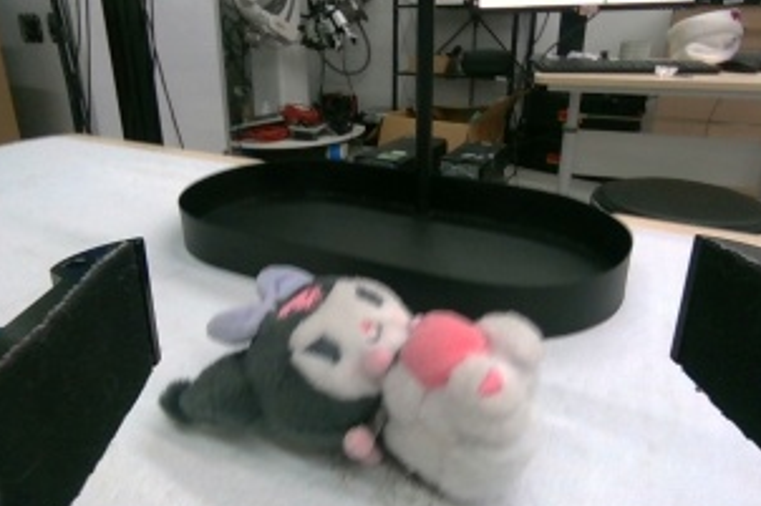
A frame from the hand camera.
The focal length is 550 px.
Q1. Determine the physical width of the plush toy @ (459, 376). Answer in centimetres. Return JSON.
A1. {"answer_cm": 4.3}

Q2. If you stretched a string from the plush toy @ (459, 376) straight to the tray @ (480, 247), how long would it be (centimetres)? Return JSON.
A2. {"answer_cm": 21.1}

